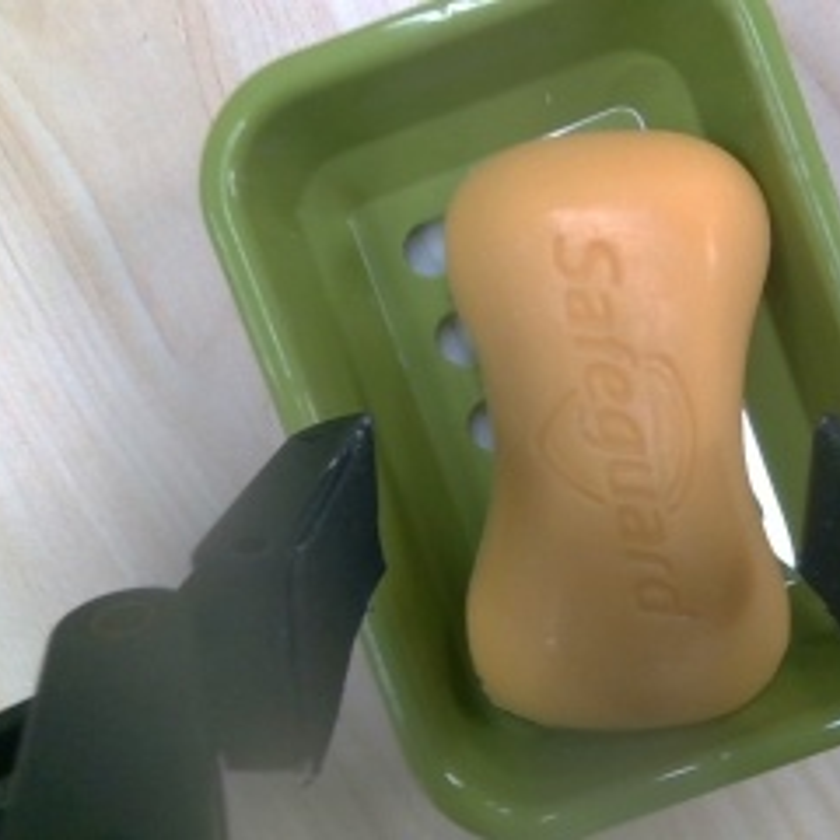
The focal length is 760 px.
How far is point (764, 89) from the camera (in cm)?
11.6
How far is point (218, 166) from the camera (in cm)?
11.7
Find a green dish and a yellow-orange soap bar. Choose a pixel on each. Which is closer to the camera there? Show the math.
Green dish: pixel (355, 131), depth: about 13.4 cm
Yellow-orange soap bar: pixel (607, 225), depth: about 10.7 cm
Compare the depths: 10.7 < 13.4
Closer to the camera: yellow-orange soap bar
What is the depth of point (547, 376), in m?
0.11
